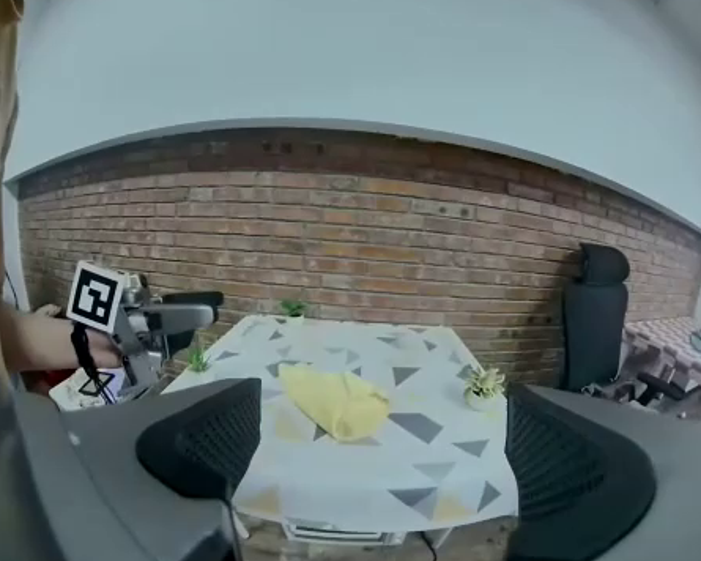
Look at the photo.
The distance from the camera to pixel column 325, row 402 is forty-nine centimetres.
The image puts pixel column 203, row 92 at a depth of fifty-eight centimetres.
Comparing pixel column 282, row 446 and pixel column 470, row 170, the more distant object is pixel column 470, row 170.
Pixel column 207, row 158 has a depth from the camera of seventy-seven centimetres.
Of pixel column 394, row 360 and pixel column 273, row 177, the shallower in depth is pixel column 394, row 360.
